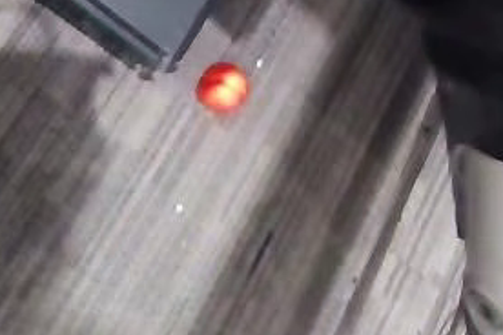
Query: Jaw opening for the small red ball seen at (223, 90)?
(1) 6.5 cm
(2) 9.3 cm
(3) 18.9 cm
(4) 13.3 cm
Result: 1
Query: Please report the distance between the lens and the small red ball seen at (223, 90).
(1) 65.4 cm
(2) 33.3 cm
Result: 1
